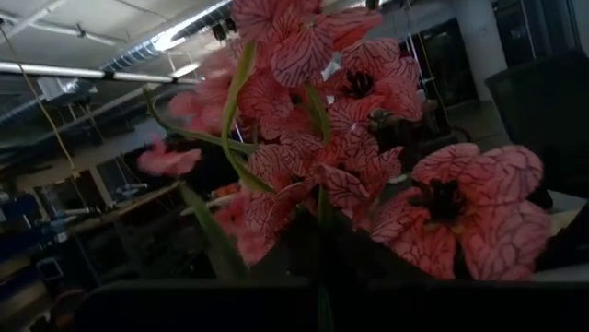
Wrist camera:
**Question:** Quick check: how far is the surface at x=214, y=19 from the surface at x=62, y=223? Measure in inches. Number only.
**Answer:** 114.8

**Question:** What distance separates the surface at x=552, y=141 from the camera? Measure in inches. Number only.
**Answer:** 47.4

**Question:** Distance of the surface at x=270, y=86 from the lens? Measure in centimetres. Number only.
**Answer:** 11.1

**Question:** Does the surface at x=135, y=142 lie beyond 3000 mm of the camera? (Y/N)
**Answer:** Y

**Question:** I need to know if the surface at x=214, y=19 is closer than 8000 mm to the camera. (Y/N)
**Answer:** Y

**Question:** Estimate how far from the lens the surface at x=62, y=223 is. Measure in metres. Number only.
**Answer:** 3.096

